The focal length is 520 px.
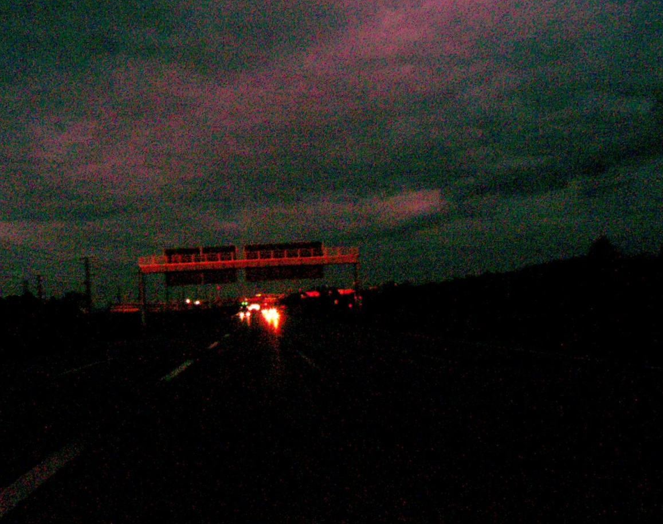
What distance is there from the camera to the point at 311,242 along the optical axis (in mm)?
61342

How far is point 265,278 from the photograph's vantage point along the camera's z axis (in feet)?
198

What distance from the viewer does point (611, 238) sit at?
7966 cm

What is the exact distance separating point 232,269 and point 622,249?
43340 mm

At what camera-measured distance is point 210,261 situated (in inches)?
2283

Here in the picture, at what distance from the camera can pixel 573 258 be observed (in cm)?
8629

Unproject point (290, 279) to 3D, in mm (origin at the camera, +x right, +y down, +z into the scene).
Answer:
(-5180, 1963, 60691)

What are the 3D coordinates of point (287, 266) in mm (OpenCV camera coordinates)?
(-5387, 520, 59506)

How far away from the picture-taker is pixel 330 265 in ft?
199

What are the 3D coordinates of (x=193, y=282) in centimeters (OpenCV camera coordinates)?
(-1623, 229, 5891)

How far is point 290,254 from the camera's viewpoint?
60590 millimetres

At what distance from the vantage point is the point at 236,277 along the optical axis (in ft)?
185

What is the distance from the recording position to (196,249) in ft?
194

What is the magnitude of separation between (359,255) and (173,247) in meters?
21.3
